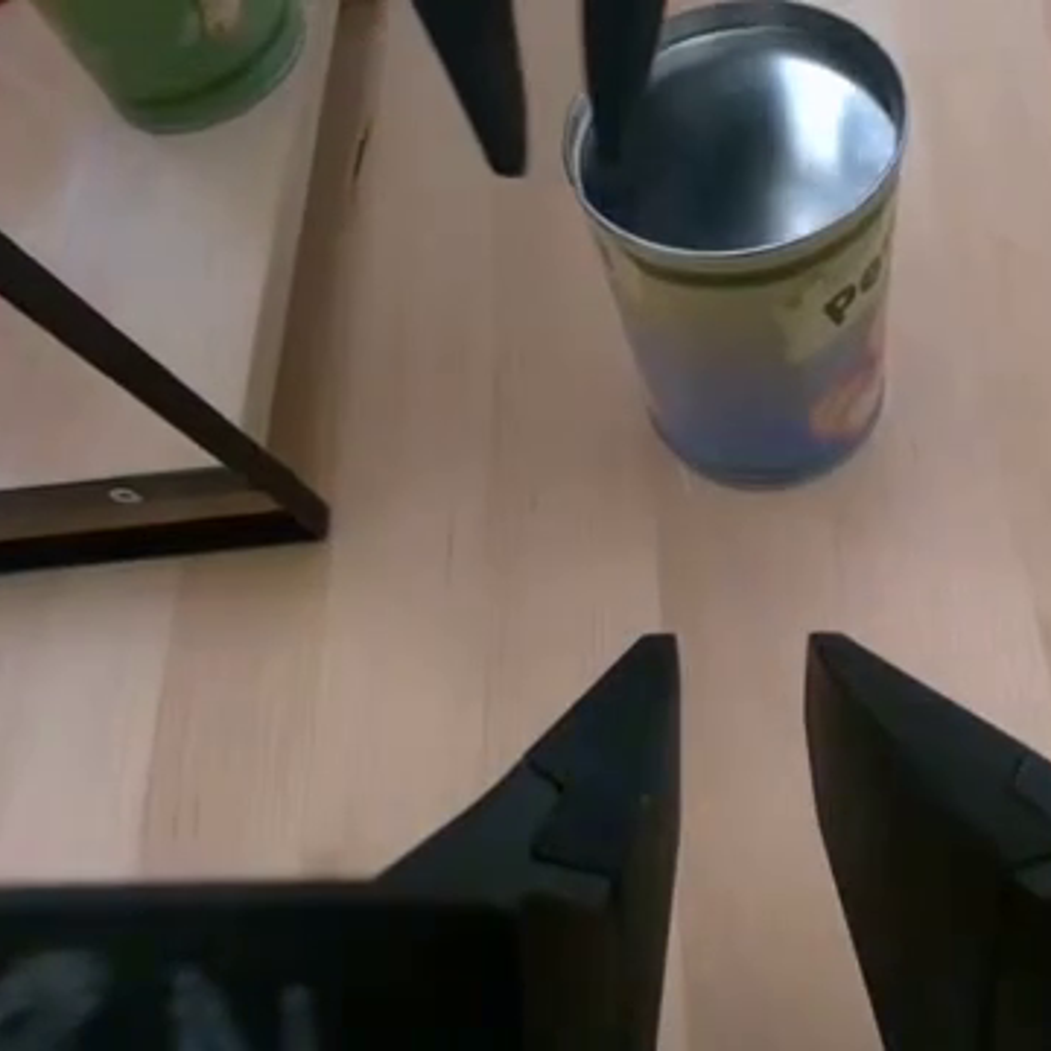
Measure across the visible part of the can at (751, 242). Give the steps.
Real size ≈ 6.0 cm
Edge pixels: (595, 229), (889, 255)
Size in pixels = √((889 - 595)² + (255 - 229)²) = 295 px
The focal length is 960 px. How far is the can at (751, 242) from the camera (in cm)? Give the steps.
Distance from the camera = focal length · real size / size in pixels = 960 · 6.0 / 295 = 19.5 cm
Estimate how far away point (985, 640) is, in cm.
23.3
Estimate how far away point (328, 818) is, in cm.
24.1
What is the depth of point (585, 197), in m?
0.181
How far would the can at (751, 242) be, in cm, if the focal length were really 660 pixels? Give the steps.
Distance from the camera = focal length · real size / size in pixels = 660 · 6.0 / 295 = 13.4 cm
